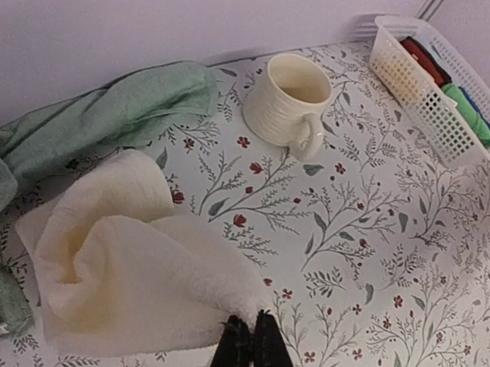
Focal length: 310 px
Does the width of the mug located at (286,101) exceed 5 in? Nope.
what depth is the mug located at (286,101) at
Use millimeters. I'd estimate 350 mm.
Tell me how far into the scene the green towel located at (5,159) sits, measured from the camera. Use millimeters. 264 mm.
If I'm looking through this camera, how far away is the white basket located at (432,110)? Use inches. I'd say 19.2 in.
